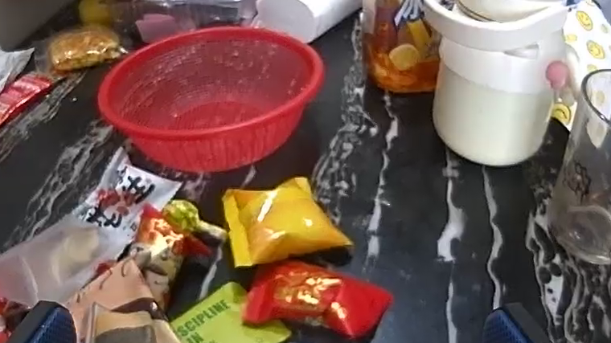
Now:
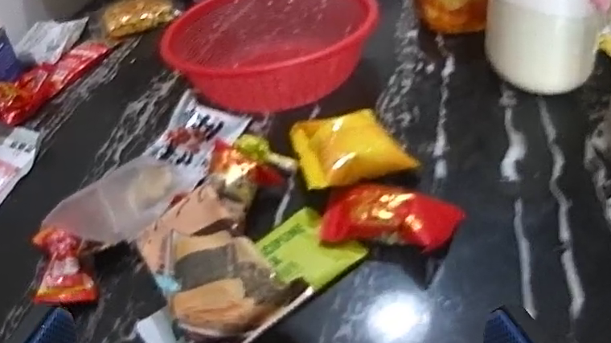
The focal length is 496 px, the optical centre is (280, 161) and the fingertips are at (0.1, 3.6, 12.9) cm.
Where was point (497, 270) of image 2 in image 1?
out of view
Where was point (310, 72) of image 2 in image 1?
[247, 136]
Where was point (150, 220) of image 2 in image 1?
[73, 290]
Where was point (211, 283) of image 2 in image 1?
out of view
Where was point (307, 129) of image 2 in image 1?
[239, 199]
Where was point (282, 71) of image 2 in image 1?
[218, 135]
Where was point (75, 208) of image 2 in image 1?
out of view
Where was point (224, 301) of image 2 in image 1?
out of view
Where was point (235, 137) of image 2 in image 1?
[164, 202]
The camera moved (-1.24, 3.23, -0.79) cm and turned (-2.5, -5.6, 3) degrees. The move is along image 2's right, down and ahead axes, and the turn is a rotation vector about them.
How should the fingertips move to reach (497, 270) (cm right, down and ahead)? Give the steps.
In image 1: out of view, so can't triangulate
Depth by eye ≈ 25.4 cm
Right of the camera ≈ 12.1 cm
Down from the camera ≈ 6.1 cm
From the fingertips = (right, down, depth) - fingertips = (12.1, 6.1, 25.4) - (0.1, 3.6, 12.9) = (12.0, 2.5, 12.5) cm
Between the fingers? no
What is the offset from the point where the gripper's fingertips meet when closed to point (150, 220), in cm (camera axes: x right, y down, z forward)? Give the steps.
In image 1: (73, 290)
Lens distortion: too large to triangulate
Depth by eye ≈ 27.2 cm
Right of the camera ≈ -7.3 cm
Down from the camera ≈ 3.3 cm
From the fingertips = (right, down, depth) - fingertips = (-7.3, 3.3, 27.2) - (0.1, 3.6, 12.9) = (-7.4, -0.3, 14.3) cm
Between the fingers? no
